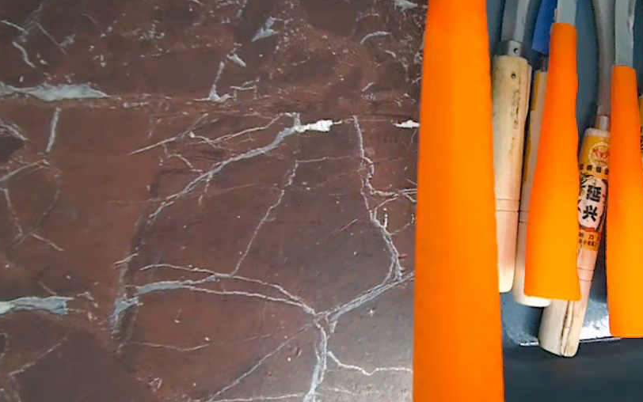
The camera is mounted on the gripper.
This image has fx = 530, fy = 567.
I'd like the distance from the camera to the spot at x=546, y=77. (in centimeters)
about 28.8 centimeters

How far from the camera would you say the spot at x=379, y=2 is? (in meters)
about 0.310 meters

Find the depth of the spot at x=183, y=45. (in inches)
about 12.4 inches

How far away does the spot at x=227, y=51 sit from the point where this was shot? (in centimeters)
about 31.4 centimeters

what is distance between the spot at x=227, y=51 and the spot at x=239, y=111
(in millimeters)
about 31 millimeters

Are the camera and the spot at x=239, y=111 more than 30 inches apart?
nope

